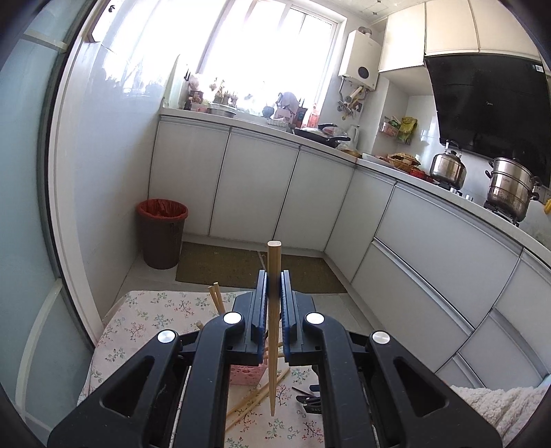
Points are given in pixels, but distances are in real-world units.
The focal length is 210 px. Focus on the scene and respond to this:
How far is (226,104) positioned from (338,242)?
1321 mm

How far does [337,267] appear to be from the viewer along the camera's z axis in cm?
136.8

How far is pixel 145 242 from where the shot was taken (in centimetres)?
89.4

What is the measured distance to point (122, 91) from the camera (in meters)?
0.430

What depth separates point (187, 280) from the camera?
952 mm

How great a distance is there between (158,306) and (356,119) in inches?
76.58

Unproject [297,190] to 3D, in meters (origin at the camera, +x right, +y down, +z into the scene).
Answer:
(0.128, -0.205, 1.247)

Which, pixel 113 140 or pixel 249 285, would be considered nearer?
pixel 113 140

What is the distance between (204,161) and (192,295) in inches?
29.54

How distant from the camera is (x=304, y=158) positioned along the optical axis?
117.3 cm

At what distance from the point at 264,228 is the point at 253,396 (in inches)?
40.80

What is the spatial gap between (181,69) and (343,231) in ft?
4.654

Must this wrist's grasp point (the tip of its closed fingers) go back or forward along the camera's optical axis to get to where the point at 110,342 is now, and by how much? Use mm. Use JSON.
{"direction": "forward", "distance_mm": 179}

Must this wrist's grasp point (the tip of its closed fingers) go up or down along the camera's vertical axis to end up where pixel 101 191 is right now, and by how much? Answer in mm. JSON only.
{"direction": "up", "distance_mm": 142}

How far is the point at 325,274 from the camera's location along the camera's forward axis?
53.22 inches

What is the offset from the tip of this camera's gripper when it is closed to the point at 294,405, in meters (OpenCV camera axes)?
(0.039, 0.340, 0.190)

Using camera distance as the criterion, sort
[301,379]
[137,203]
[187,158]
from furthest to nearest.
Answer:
[187,158], [137,203], [301,379]

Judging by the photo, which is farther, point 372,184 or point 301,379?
point 372,184

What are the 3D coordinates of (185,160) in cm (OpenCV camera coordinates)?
(-48.1, -34.4, 101.9)

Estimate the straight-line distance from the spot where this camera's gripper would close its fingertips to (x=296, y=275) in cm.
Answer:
117.8

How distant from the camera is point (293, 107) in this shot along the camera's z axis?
1.373 metres

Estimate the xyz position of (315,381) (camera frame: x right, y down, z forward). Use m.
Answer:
(0.093, 0.364, 0.389)

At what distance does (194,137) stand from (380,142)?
1364 millimetres

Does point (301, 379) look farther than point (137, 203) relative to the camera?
No

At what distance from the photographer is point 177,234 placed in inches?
36.88

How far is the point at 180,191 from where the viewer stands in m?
1.083

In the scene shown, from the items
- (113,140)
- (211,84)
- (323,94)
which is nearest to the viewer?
(113,140)
